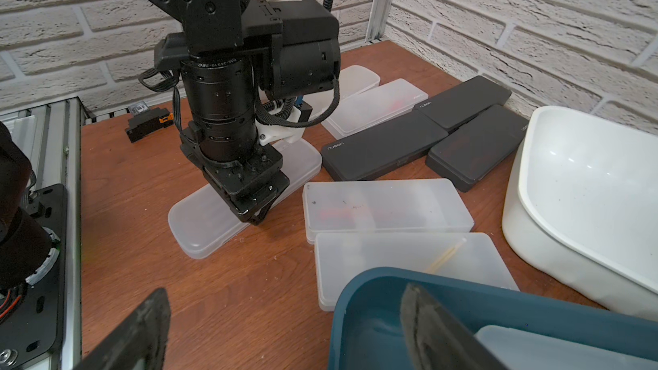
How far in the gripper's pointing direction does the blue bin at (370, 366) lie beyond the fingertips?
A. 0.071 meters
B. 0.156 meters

A. 0.071 meters

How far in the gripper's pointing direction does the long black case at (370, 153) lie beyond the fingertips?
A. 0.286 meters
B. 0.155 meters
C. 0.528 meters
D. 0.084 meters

A. 0.286 meters

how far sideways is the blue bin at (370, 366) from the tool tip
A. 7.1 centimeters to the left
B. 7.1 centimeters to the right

B. 7.1 centimeters to the right

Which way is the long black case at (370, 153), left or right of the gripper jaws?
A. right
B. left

A. right

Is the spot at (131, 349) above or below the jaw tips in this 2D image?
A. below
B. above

A. below

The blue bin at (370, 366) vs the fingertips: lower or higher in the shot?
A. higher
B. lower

B. lower

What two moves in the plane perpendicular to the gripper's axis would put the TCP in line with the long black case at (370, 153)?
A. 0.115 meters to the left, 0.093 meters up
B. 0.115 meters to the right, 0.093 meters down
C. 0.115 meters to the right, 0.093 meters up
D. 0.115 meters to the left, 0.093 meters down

B. 0.115 meters to the right, 0.093 meters down

